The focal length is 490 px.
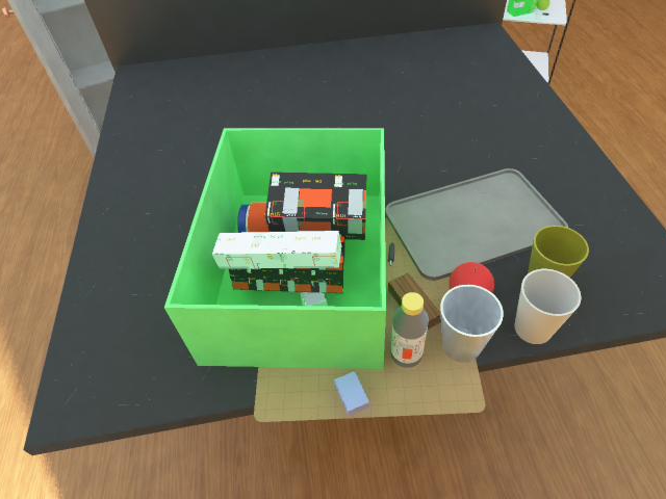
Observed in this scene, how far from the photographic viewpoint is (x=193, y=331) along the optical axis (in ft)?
2.371

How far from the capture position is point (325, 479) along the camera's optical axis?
1.294 m

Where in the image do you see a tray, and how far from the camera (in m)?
(470, 221), 0.971 m

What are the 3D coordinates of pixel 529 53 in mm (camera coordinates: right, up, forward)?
(1052, 1051, 2599)

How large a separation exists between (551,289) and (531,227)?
0.685 ft

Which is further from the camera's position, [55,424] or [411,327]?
[55,424]

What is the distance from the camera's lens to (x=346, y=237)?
2.847 ft

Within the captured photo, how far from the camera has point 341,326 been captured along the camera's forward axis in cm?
69.1

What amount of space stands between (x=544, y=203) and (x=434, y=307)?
0.364 m

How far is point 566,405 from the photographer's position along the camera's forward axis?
1376 millimetres

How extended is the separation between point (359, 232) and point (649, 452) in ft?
3.524

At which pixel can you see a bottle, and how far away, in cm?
[409,331], 70.0 cm

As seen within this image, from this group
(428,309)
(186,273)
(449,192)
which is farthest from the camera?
(449,192)

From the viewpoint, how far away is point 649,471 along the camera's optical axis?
1251mm

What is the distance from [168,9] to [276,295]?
3.038ft

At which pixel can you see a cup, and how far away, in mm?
[558,250], 854 mm

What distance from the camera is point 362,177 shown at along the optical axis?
84.8cm

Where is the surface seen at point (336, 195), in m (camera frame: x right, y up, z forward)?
(0.007, 0.090, 0.832)

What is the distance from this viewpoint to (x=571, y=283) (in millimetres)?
742

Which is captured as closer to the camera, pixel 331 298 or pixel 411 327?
pixel 411 327
